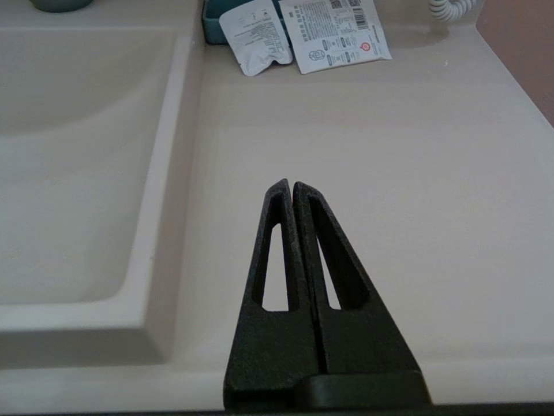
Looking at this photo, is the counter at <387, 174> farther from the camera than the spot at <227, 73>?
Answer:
no
